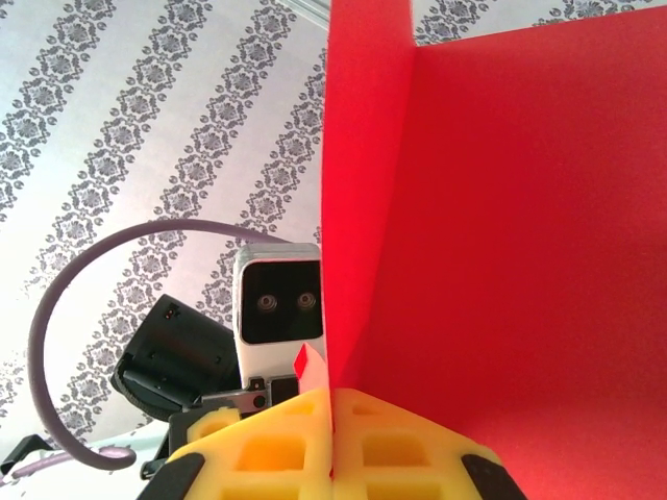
Prompt: Please compute the straight-line distance between the spot at pixel x=280, y=234 and the spot at pixel x=100, y=318. Answer in mm.
Response: approximately 334 mm

Prompt: distance camera the spot at pixel x=100, y=318
Answer in mm.
Response: approximately 686 mm

Prompt: Say the depth of the spot at pixel x=108, y=51. Answer in mm.
Response: approximately 670 mm

Prompt: is the spot at pixel x=623, y=370 more distant from the lens than the spot at pixel x=103, y=152
Response: no

Prompt: Report the depth value at the spot at pixel x=263, y=111. Answer in mm.
Response: approximately 699 mm

Prompt: What distance is the spot at pixel x=280, y=234 from the camera at? Answer in mm.
Response: approximately 710 mm

Prompt: At what distance from the camera does the spot at pixel x=534, y=85 appear? Answer in mm.
Response: approximately 146 mm

Prompt: Now find how far the spot at pixel x=623, y=370 is from the spot at pixel x=534, y=85. Answer in mm.
Response: approximately 100 mm

